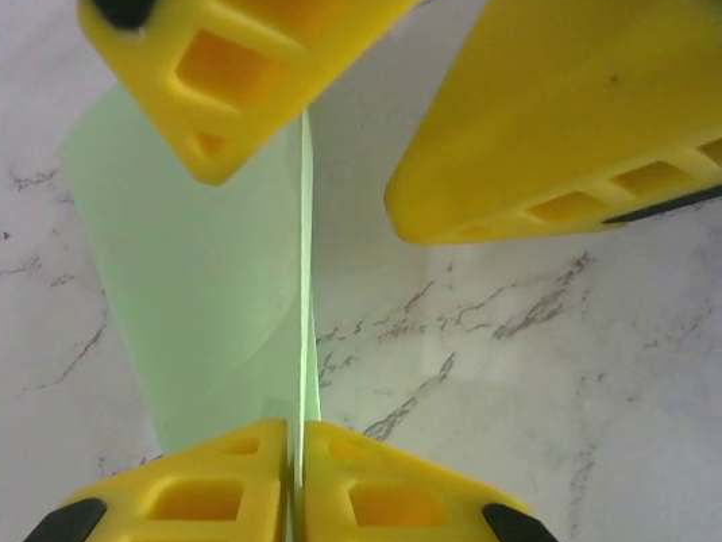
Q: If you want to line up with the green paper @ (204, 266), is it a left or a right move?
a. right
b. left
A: b. left
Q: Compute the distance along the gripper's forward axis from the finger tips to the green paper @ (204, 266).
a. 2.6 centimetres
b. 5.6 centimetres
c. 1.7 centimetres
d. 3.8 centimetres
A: b. 5.6 centimetres
